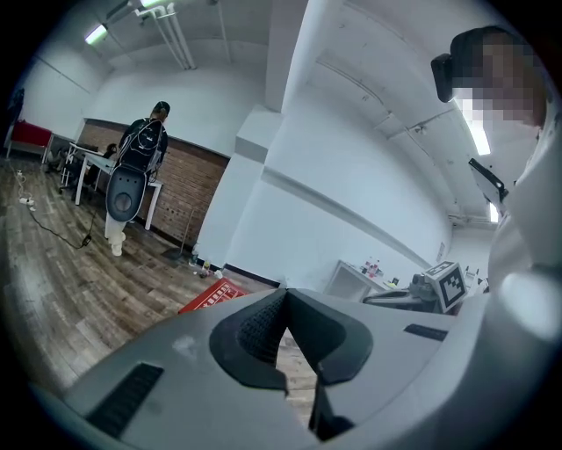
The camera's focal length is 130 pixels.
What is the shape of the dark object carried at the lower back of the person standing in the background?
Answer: An elongated oval
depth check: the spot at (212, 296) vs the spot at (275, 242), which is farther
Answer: The spot at (275, 242) is further.
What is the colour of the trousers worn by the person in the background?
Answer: White or off-white
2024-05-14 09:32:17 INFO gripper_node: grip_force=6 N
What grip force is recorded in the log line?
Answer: 6 N
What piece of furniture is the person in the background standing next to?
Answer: The person is standing next to a table with light-coloured legs.
